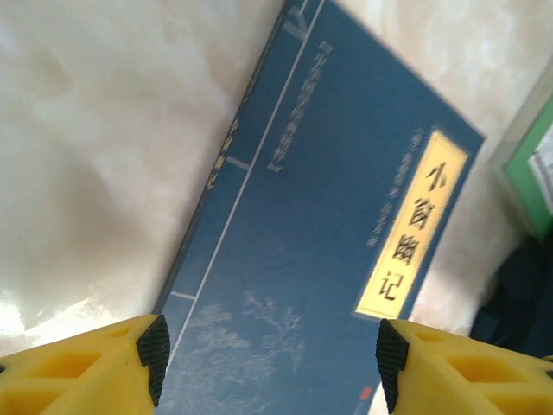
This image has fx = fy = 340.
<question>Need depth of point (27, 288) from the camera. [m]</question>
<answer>0.101 meters</answer>
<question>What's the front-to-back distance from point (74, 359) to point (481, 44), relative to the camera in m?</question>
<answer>0.108 meters</answer>
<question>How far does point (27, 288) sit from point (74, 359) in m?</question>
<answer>0.044 meters</answer>
